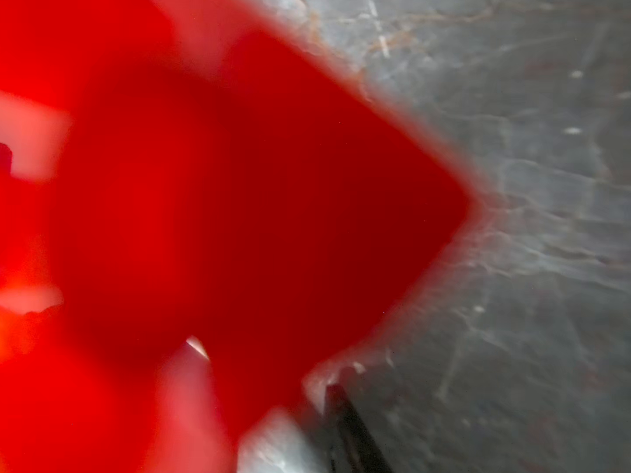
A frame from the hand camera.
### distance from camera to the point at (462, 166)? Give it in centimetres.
8.5 cm.

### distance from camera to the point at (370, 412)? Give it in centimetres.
9.2 cm.

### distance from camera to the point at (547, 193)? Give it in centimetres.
7.9 cm.

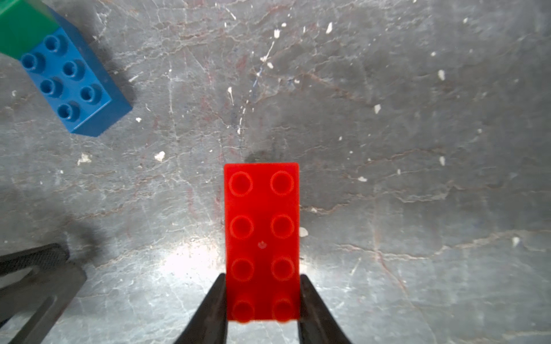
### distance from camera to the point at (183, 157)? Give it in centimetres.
13.1 cm.

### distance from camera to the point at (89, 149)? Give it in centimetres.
12.9 cm.

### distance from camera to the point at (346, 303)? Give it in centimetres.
13.7 cm.

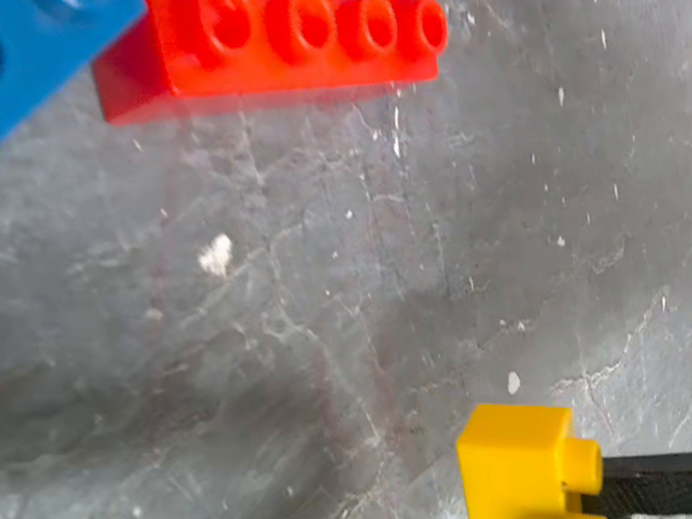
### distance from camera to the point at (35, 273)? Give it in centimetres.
8.4 cm.

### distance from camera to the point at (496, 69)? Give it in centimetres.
18.2 cm.

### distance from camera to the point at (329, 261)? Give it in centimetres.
12.6 cm.

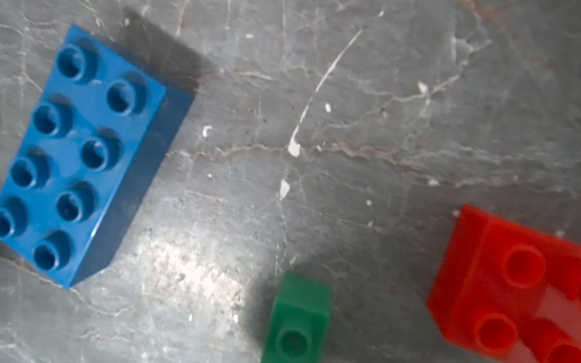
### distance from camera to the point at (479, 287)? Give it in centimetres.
8.3 cm.

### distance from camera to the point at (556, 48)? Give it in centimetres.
9.0 cm.

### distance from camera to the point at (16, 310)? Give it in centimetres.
12.2 cm.

